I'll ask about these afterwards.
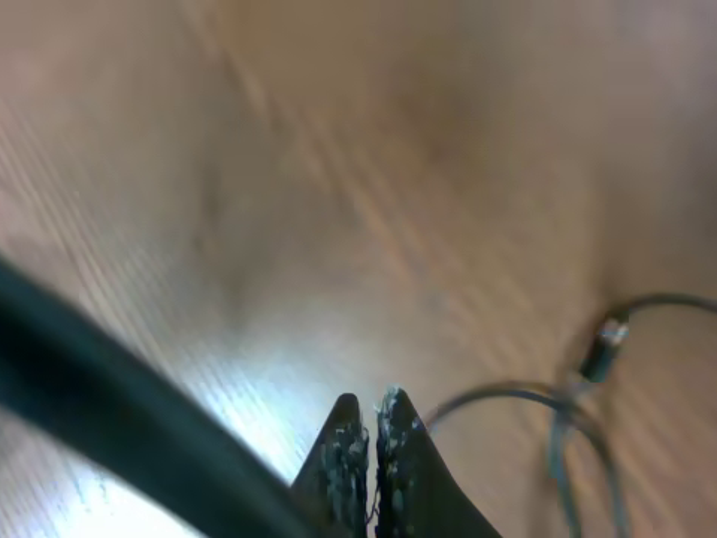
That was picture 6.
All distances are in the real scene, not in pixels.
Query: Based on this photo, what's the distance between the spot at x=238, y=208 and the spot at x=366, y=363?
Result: 141 mm
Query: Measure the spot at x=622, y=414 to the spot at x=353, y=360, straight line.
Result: 174 mm
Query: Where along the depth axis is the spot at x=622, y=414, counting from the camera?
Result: 303 mm
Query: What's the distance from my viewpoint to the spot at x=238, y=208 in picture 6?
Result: 343 mm
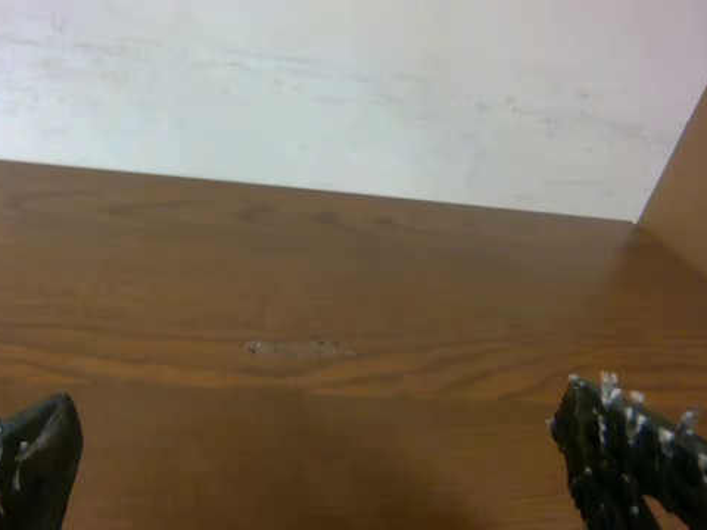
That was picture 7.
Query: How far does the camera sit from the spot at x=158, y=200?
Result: 522 mm
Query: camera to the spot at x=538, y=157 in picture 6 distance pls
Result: 327 mm
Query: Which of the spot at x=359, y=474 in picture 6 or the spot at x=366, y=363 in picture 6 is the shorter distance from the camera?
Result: the spot at x=359, y=474 in picture 6
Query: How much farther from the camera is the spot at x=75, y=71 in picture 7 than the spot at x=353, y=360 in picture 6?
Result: 182 mm
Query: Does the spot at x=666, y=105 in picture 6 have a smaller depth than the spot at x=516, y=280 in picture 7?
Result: yes
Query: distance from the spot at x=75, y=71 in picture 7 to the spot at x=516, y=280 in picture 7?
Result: 536 mm
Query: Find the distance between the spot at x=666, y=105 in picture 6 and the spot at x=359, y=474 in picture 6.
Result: 359 mm
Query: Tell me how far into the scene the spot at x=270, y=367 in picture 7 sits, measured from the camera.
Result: 341 mm
